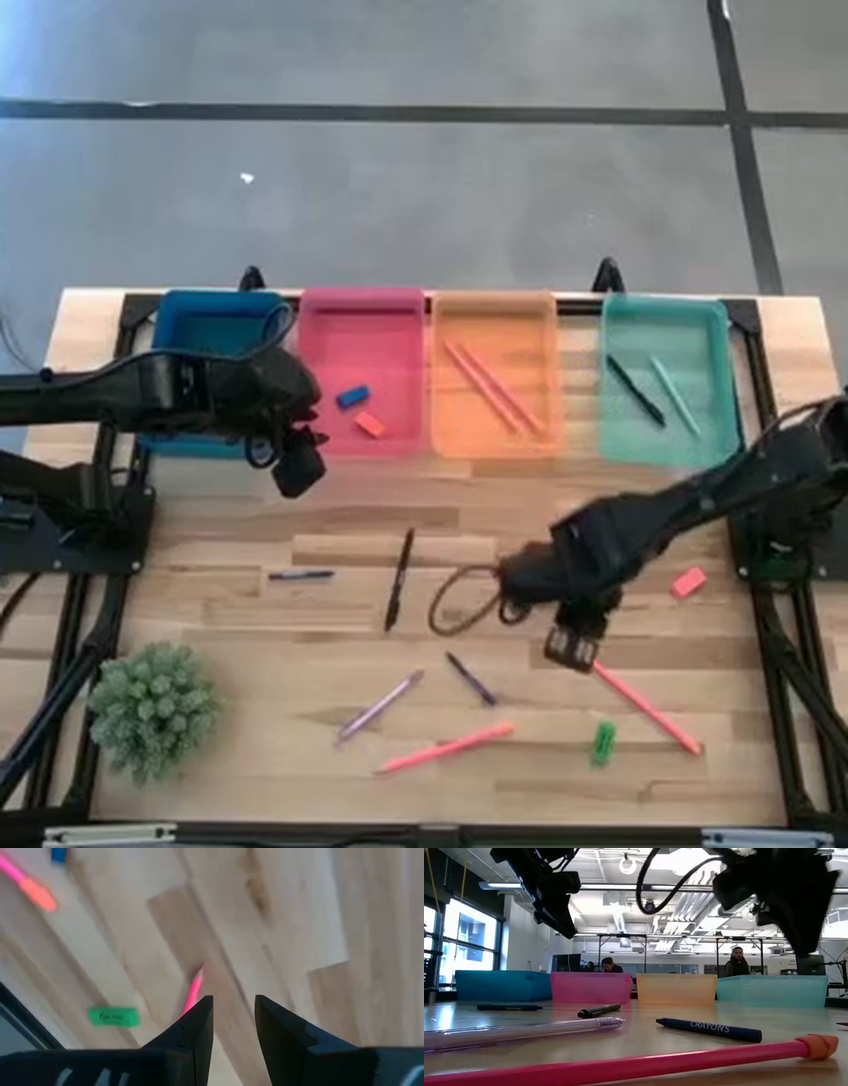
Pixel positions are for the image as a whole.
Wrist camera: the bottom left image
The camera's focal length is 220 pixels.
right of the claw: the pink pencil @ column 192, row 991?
No

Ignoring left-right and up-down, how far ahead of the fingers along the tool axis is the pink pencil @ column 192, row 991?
Around 3.2 inches

